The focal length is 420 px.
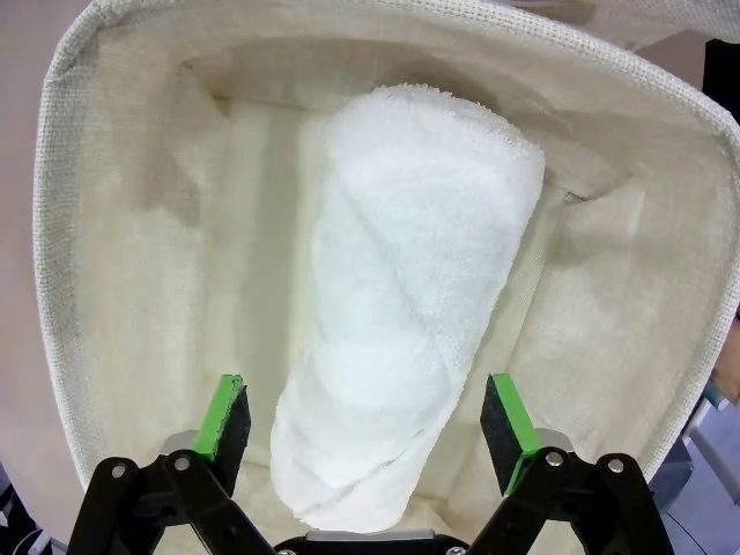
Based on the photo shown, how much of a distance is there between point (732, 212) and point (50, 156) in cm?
21.1

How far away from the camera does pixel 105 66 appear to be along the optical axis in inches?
3.95

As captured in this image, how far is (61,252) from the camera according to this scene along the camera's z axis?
109 millimetres

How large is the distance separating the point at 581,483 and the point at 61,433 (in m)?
0.40

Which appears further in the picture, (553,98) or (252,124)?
(252,124)

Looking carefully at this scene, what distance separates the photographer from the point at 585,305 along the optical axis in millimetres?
182

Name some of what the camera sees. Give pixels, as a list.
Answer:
- white towel [405, 302]

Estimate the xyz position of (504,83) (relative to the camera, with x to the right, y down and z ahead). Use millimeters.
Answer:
(45, -69, 127)

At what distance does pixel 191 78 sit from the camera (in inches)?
6.01

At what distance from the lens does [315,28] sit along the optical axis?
0.364 feet

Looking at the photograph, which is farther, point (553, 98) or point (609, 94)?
point (553, 98)

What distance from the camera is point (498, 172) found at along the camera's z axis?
13.0 centimetres

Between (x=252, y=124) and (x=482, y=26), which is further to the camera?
(x=252, y=124)

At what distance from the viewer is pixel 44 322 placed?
0.358 ft

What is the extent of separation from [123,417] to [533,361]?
0.21 meters

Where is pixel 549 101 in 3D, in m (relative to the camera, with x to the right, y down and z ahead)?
(0.063, -0.065, 0.130)

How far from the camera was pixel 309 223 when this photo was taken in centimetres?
21.3

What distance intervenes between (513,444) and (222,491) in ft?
0.26
